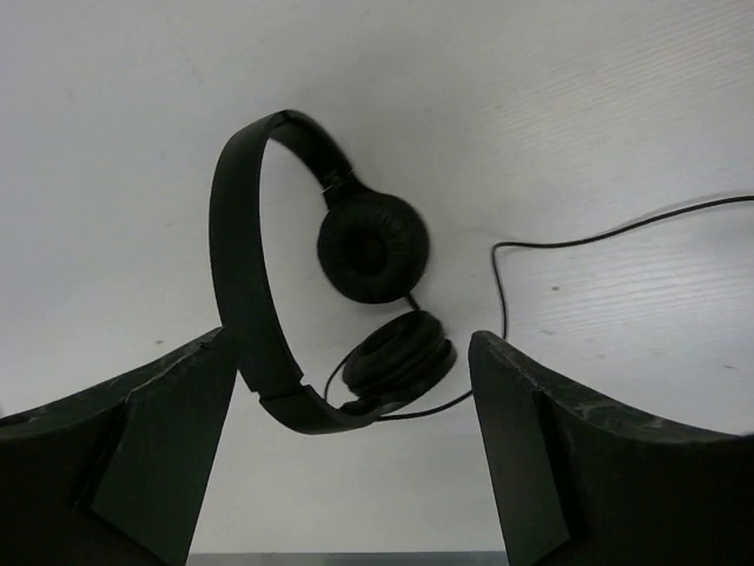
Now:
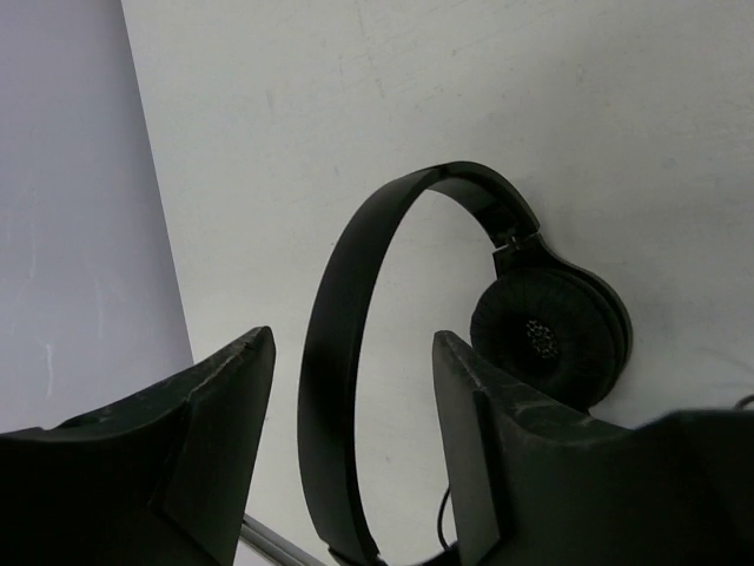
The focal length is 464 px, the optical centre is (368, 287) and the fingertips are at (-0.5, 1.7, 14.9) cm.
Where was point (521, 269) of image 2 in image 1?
[348, 197]
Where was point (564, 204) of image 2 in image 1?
[366, 148]
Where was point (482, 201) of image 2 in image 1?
[309, 147]
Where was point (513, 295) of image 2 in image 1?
[347, 218]
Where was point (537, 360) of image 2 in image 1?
[369, 263]
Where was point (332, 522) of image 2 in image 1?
[266, 371]
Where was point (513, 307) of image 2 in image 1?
[349, 226]
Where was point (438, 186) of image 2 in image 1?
[278, 133]
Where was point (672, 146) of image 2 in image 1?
[429, 99]
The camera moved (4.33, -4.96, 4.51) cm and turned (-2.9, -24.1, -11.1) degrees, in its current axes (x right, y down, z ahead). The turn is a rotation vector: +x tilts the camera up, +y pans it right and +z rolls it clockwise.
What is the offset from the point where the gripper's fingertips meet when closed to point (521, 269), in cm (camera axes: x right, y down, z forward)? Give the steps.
Match in image 1: (348, 197)
Lens distortion: small
Without the rotation = (348, 197) rotated by (2.9, 24.1, 11.1) degrees = (575, 181)
Parallax in y = 181 − 269 = -88 px
Pixels from centre = 181 − 287 = -106 px
Depth = (focal length × move down − pixels from centre × move ahead) ÷ parallax = (464 × (-4.96) − (-106) × 4.51) ÷ (-88) = (-2301.44 − (-478.06)) ÷ (-88) = -1823.38 ÷ (-88) = 20.7 cm
Right of the camera = (x − centre x) × depth ÷ focal length = (521 − 368) × 20.7 ÷ 464 = 6.8 cm
Down from the camera = (y − centre y) × depth ÷ focal length = (269 − 287) × 20.7 ÷ 464 = -0.8 cm
Offset = (right, down, depth) − fingertips = (6.8, -0.8, 20.7) − (-0.5, 1.7, 14.9) = (7.3, -2.5, 5.8) cm
Between the fingers? no
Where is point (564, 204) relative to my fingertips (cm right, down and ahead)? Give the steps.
Match in image 1: (366, 148)
Lens distortion: small
Without the rotation = (366, 148) rotated by (2.9, 24.1, 11.1) degrees = (608, 128)
Parallax in y = 128 − 204 = -76 px
Pixels from centre = 128 − 287 = -159 px
Depth = (focal length × move down − pixels from centre × move ahead) ÷ parallax = (464 × (-4.96) − (-159) × 4.51) ÷ (-76) = (-2301.44 − (-717.09)) ÷ (-76) = -1584.35 ÷ (-76) = 20.8 cm
Right of the camera = (x − centre x) × depth ÷ focal length = (564 − 368) × 20.8 ÷ 464 = 8.8 cm
Down from the camera = (y − centre y) × depth ÷ focal length = (204 − 287) × 20.8 ÷ 464 = -3.7 cm
Offset = (right, down, depth) − fingertips = (8.8, -3.7, 20.8) − (-0.5, 1.7, 14.9) = (9.3, -5.4, 5.9) cm
Between the fingers? no
